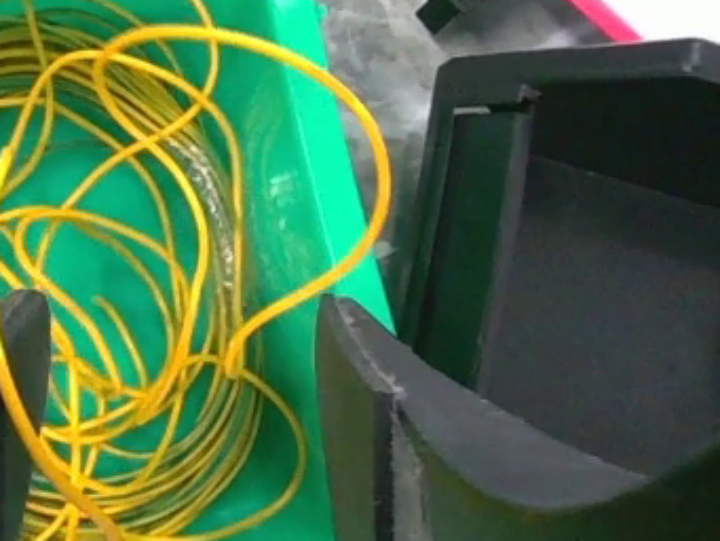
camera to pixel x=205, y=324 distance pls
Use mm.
247 millimetres.
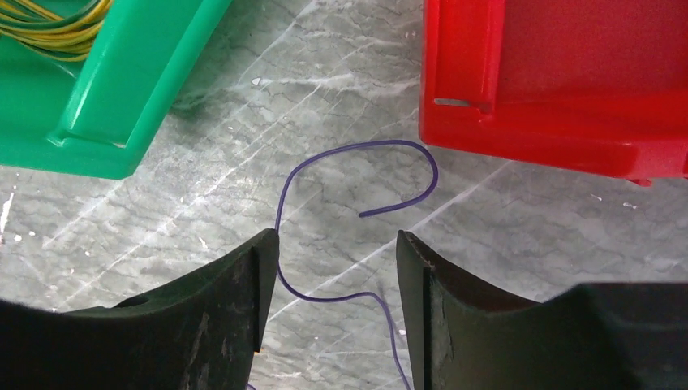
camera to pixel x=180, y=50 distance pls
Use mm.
119 millimetres.
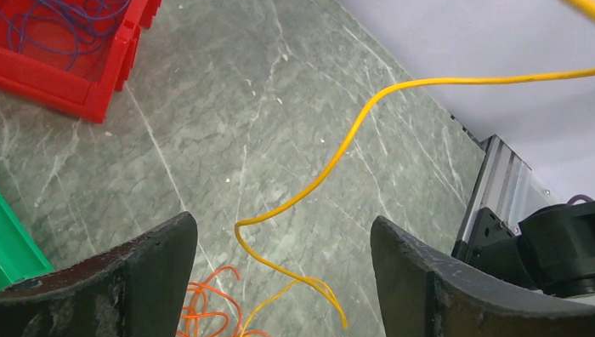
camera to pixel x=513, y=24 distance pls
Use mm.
544 millimetres.
